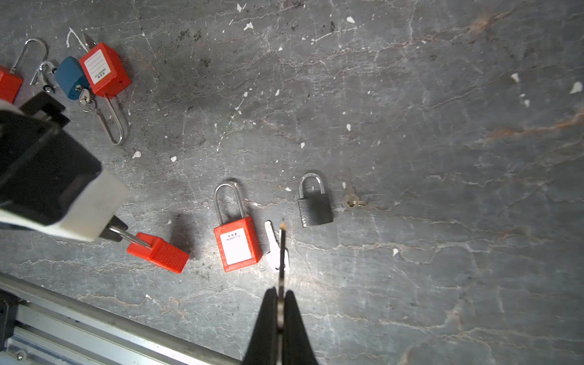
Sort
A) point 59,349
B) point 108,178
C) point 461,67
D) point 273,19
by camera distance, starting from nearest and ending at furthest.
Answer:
point 108,178 < point 461,67 < point 273,19 < point 59,349

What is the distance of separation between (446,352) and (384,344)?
0.182ft

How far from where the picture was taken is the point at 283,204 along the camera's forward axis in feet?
0.74

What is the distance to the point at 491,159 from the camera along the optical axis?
0.19 meters

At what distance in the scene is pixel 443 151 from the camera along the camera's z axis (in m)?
0.20

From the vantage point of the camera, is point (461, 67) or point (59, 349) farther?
point (59, 349)

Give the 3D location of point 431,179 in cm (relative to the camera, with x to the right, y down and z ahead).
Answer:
(14.9, -0.2, 20.0)

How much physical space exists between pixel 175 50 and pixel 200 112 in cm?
8.0

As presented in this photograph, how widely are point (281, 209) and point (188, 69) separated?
192 millimetres

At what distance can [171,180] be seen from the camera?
0.25 m

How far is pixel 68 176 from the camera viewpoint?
0.08m

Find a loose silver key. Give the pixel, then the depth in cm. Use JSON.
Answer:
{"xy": [273, 246], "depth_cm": 22.6}

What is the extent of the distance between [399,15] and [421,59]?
48 mm

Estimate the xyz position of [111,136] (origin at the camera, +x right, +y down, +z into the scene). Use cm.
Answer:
(-21.6, -5.6, 26.5)

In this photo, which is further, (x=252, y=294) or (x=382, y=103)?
(x=252, y=294)

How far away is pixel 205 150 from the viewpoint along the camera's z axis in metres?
0.24

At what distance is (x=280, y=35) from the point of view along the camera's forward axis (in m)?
0.23

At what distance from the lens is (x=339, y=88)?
21.6 cm
